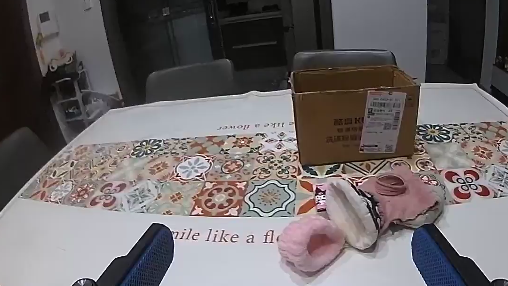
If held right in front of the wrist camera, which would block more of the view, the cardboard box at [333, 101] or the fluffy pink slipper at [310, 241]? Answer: the cardboard box
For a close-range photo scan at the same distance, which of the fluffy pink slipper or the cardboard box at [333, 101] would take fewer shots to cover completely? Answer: the fluffy pink slipper
